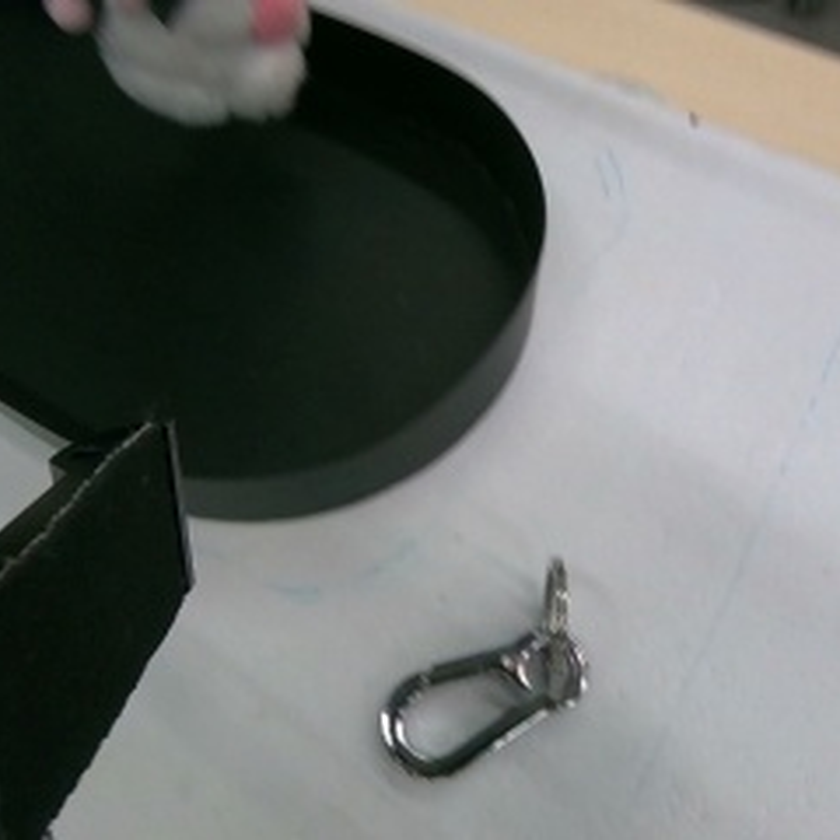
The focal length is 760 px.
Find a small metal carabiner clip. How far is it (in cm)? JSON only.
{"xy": [540, 663], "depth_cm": 17.2}
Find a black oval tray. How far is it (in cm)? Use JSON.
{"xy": [257, 281], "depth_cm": 23.1}
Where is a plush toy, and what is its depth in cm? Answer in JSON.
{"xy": [204, 61], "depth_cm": 19.7}
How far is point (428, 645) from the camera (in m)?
0.181
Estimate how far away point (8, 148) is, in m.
0.261
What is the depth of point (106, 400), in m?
0.213
